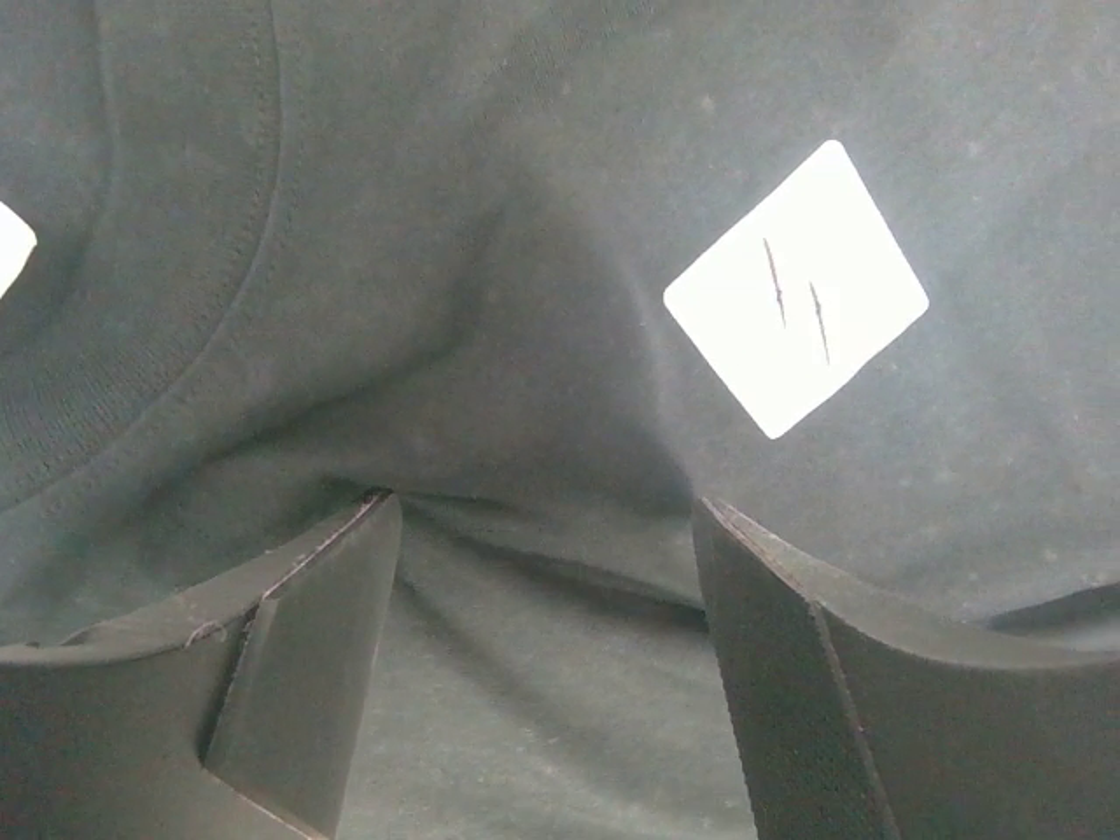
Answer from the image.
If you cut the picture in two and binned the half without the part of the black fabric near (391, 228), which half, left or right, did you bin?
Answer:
right
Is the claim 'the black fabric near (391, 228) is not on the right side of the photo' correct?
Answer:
yes
